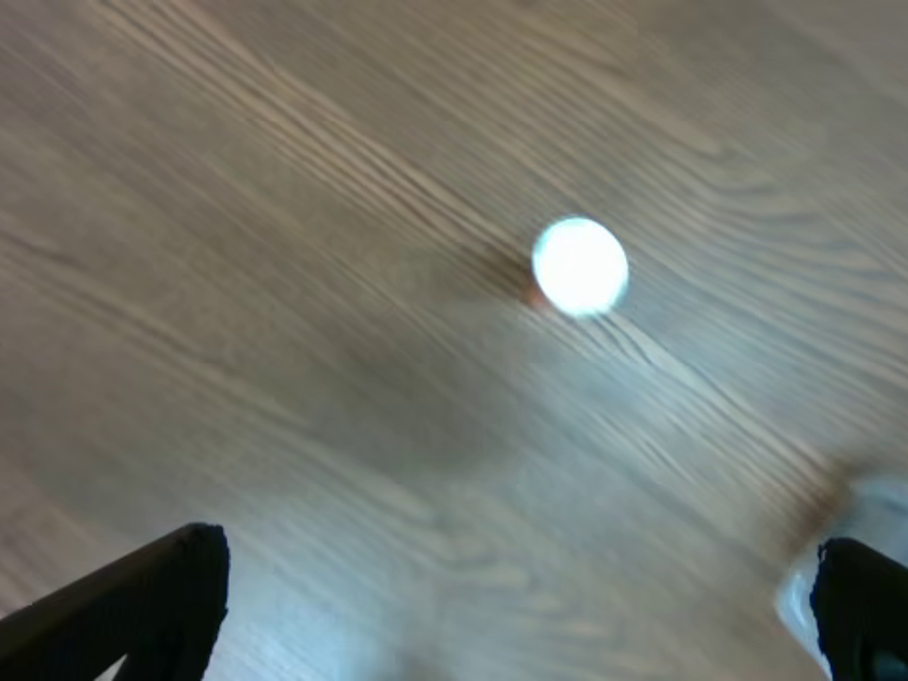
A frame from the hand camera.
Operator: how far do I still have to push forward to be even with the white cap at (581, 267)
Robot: 0.153 metres.
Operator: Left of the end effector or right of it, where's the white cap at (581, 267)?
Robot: Right.
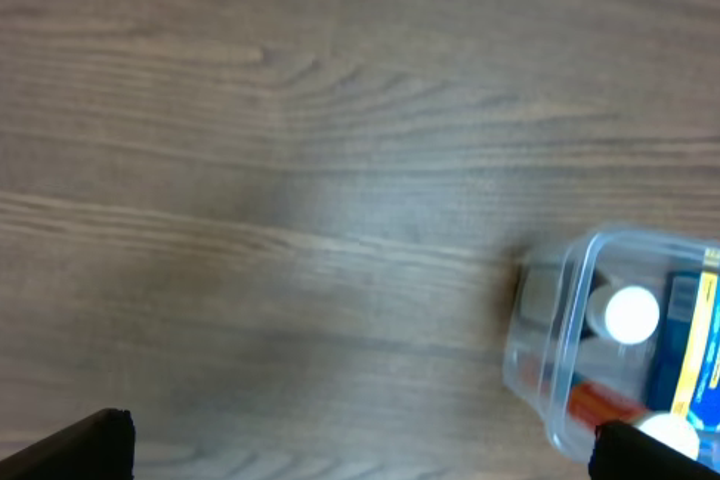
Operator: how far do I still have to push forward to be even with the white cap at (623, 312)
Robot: 0.139 metres.
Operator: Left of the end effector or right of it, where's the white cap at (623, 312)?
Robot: Right.
